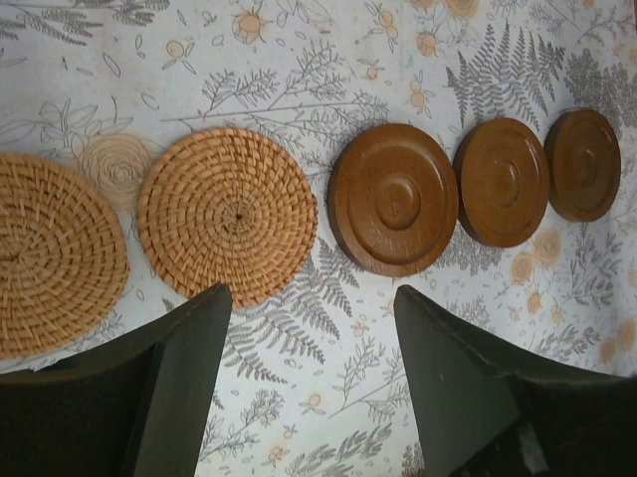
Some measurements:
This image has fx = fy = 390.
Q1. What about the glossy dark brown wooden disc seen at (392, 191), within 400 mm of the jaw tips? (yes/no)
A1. Yes

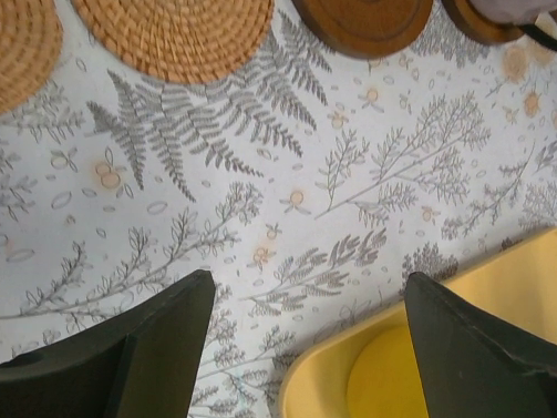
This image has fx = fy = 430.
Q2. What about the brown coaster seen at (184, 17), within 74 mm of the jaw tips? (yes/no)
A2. No

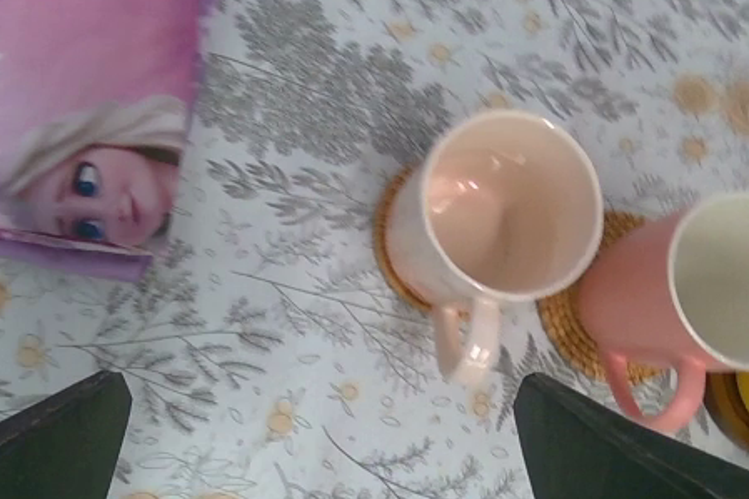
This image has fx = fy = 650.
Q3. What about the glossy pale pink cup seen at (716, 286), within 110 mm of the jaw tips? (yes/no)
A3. No

